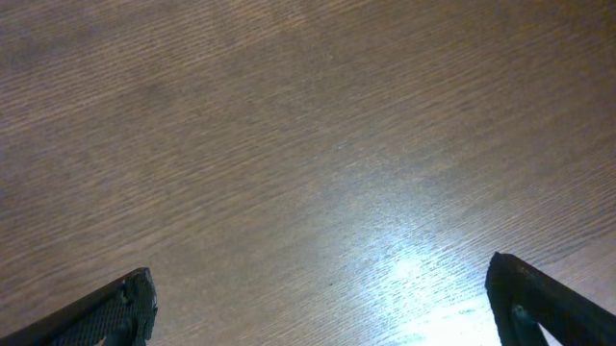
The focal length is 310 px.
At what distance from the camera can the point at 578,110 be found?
27.5cm

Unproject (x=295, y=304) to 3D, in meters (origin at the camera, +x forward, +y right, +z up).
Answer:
(0.238, -0.007, -0.101)

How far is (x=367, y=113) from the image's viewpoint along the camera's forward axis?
0.23 meters

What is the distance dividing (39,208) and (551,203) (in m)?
0.40

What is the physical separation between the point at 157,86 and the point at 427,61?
19.6cm

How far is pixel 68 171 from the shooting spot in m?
0.20

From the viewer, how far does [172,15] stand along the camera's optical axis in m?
0.20

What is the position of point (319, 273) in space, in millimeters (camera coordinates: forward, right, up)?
(240, 11, -78)

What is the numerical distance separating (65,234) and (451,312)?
303 millimetres

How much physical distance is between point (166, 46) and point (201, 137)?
0.203ft

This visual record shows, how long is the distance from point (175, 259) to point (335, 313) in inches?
5.07

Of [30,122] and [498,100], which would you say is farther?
[498,100]

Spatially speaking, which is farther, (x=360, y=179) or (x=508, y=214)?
(x=508, y=214)

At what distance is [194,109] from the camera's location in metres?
0.21

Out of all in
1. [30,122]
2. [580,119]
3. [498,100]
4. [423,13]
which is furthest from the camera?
[580,119]

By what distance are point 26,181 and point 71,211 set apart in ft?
0.10

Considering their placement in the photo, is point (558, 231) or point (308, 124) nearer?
point (308, 124)

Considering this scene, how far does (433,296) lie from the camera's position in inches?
10.40

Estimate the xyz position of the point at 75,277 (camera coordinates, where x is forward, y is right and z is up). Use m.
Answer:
(0.204, -0.151, -0.070)

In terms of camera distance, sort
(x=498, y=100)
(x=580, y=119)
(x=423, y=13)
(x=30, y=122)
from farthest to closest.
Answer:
(x=580, y=119) → (x=498, y=100) → (x=423, y=13) → (x=30, y=122)

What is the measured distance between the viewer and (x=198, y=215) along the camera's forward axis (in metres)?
0.22

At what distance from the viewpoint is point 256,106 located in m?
0.22

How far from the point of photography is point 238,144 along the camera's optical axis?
21.6 centimetres
